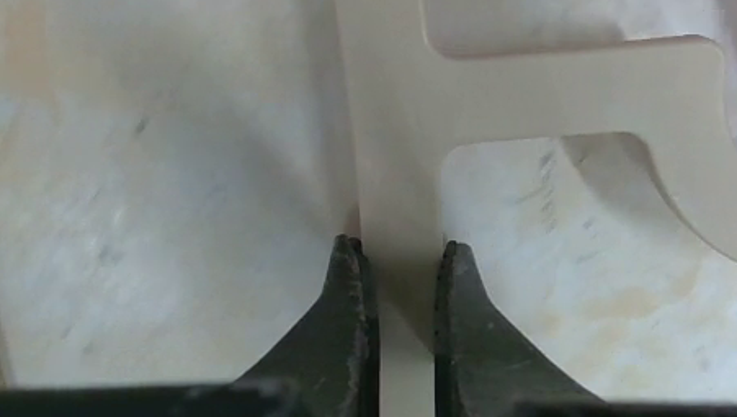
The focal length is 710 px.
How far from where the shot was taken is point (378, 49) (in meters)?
0.118

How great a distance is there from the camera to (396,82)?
0.391ft

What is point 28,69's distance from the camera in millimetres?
140

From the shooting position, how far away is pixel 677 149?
0.122 metres

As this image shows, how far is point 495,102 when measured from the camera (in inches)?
4.72

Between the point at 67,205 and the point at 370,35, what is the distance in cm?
7.5

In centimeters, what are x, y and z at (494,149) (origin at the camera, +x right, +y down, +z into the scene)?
(2.7, -1.3, 14.8)

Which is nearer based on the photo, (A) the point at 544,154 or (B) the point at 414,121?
(B) the point at 414,121

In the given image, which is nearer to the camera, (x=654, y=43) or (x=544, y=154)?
(x=654, y=43)

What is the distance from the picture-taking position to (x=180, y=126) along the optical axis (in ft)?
0.475

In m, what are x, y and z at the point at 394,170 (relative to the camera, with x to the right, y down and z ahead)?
(0.005, -0.007, 0.124)

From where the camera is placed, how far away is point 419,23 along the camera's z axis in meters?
0.116

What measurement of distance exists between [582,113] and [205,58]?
7.4 cm

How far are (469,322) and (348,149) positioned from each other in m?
0.058

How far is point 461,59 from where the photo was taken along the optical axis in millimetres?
118

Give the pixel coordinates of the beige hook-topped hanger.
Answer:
[559,71]

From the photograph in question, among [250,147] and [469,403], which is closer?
[469,403]
